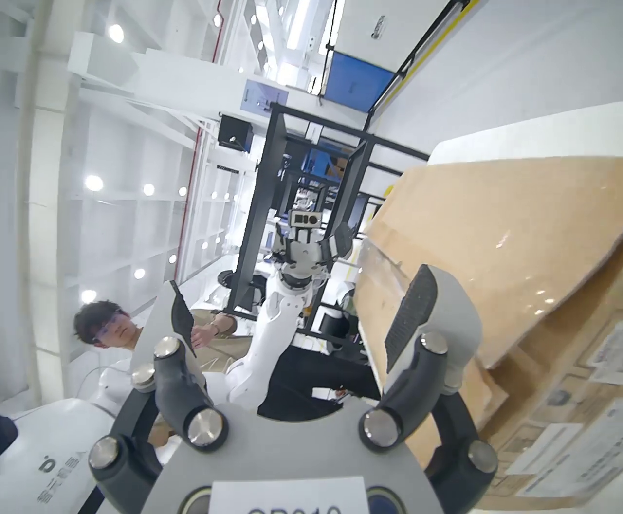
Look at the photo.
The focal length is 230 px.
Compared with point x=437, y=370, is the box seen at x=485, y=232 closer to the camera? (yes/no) no
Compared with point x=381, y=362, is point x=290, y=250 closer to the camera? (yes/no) no
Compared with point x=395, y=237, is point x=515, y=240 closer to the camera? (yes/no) yes
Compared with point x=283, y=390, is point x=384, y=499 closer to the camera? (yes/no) yes
